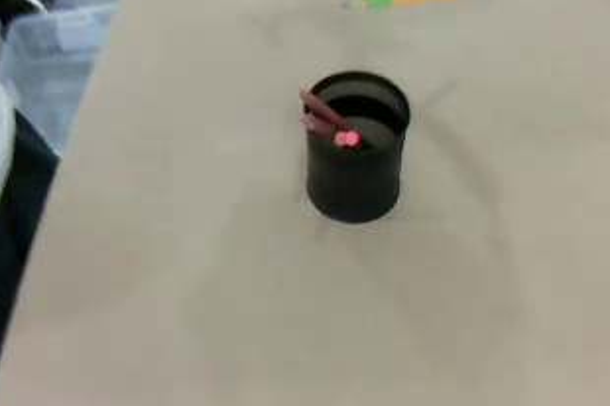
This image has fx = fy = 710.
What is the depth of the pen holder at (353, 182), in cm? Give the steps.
True size ~ 12.3 cm
Edge pixels: (349, 222), (364, 73)
Size in pixels = sqrt((364 - 349)**2 + (222 - 73)**2) = 150 px
Depth = focal length * true size / size in pixels = 710 * 12.3 / 150 = 58.2 cm
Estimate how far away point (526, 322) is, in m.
0.547
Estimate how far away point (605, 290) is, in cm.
55.3
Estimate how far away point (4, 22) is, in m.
2.029
